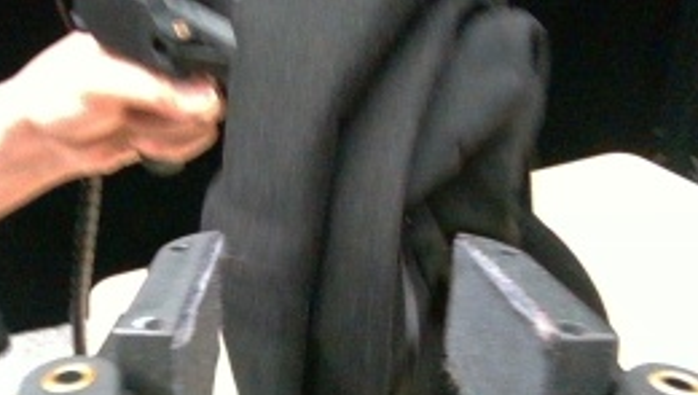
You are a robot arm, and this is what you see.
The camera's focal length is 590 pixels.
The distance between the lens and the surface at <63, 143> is 296 millimetres.
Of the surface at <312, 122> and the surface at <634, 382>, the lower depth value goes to the surface at <634, 382>.
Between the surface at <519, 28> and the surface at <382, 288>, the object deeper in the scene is the surface at <519, 28>.
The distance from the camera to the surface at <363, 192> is 97 millimetres.
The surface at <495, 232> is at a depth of 131 millimetres.
